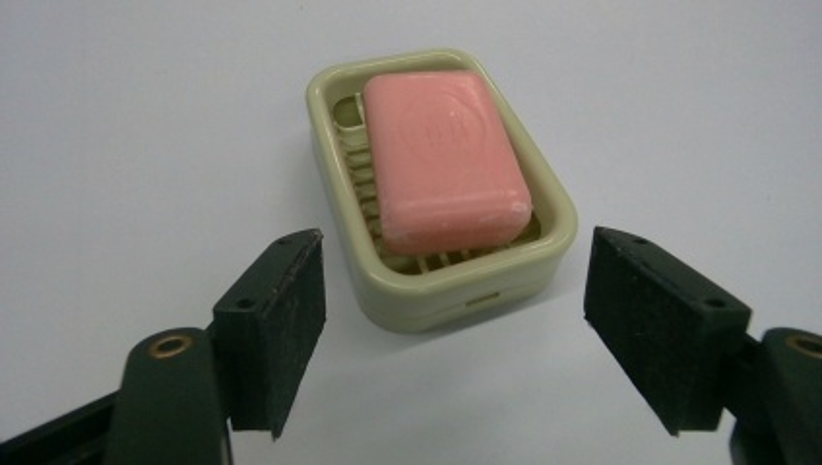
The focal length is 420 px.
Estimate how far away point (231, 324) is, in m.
0.07
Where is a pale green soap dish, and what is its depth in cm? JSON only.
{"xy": [421, 291], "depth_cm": 13.7}
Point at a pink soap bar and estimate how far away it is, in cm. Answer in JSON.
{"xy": [452, 188], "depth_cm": 14.3}
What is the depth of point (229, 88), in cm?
22.9
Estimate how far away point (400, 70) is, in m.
0.20
